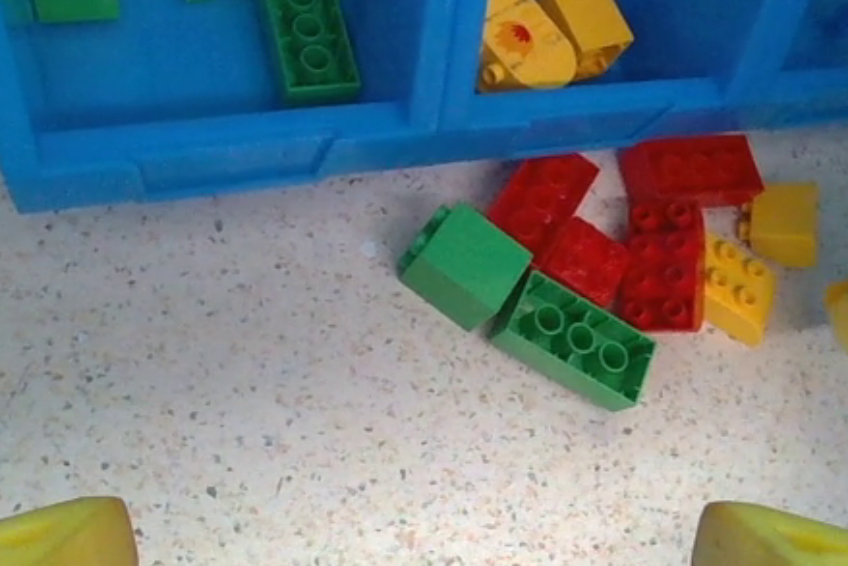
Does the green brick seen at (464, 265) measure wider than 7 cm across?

no

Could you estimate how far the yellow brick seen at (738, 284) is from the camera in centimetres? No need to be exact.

35

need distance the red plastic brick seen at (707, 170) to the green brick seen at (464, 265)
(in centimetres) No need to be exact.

15

